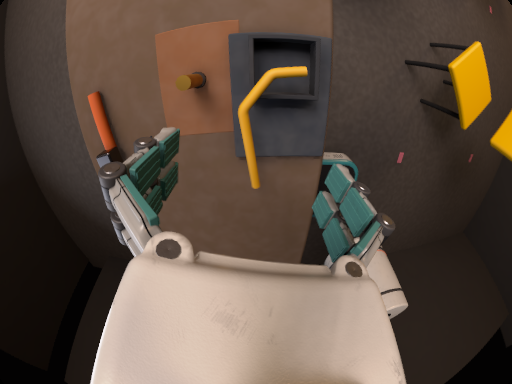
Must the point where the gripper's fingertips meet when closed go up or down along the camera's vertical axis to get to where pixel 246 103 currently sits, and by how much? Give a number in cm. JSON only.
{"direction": "up", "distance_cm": 11.1}

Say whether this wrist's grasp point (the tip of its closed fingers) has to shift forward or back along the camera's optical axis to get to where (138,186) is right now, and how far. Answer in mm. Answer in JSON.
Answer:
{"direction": "back", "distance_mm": 66}

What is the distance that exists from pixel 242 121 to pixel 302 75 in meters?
0.113

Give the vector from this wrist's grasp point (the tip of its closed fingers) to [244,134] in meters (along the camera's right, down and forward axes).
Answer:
(-0.016, -0.073, 0.140)

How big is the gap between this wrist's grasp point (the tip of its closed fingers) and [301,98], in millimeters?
201

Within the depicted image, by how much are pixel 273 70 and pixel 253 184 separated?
204 mm

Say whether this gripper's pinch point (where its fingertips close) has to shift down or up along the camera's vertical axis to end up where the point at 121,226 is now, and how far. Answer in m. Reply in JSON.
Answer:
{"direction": "down", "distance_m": 0.034}

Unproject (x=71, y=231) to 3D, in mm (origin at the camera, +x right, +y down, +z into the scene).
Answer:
(-2745, 588, 1850)

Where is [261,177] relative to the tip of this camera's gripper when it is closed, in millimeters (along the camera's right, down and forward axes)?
(14, -16, 272)

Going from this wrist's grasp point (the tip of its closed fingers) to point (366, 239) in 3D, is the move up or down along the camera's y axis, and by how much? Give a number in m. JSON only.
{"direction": "down", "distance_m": 0.038}

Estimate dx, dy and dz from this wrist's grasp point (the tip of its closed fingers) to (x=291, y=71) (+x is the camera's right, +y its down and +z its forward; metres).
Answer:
(0.051, -0.152, 0.078)

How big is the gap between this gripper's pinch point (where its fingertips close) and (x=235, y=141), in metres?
0.227

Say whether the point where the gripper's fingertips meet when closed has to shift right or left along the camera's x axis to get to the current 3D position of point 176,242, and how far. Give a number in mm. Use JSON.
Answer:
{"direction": "left", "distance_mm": 21}

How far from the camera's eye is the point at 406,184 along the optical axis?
142.7 cm

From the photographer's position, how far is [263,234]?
20.84 inches

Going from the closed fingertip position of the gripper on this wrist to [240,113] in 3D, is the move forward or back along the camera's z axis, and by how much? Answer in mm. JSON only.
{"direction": "forward", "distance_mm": 117}

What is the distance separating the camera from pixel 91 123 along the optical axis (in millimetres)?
318

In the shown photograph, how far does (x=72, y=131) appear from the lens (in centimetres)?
105.8

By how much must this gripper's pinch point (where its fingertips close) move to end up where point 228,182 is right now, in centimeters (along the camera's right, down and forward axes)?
(-6.0, -0.5, 27.8)
